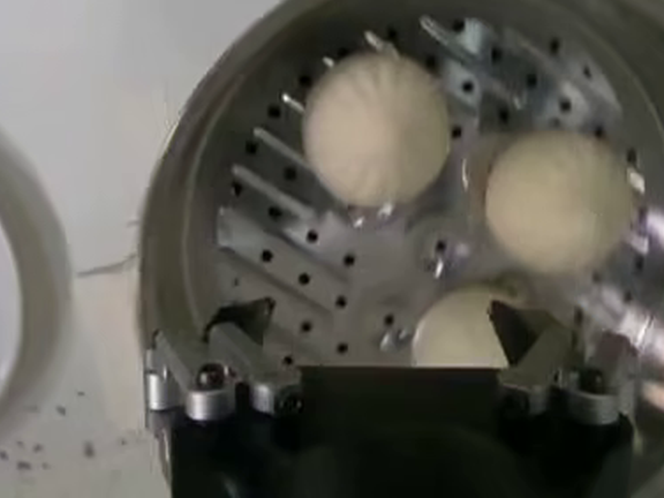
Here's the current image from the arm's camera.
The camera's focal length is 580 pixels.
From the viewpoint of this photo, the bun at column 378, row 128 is 270 millimetres away.
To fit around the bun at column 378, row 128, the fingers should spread 77 millimetres.
